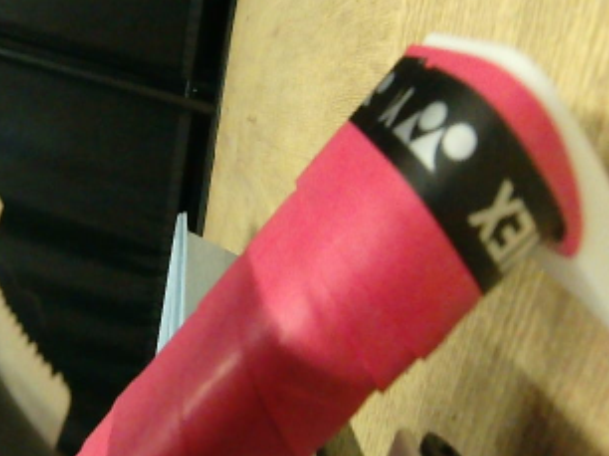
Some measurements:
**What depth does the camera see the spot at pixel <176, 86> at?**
690 millimeters

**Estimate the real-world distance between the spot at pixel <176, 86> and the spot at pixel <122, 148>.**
102 millimeters

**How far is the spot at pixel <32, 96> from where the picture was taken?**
659 millimeters

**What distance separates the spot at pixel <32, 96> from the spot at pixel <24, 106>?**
16 millimeters

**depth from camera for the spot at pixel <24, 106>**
659 millimeters

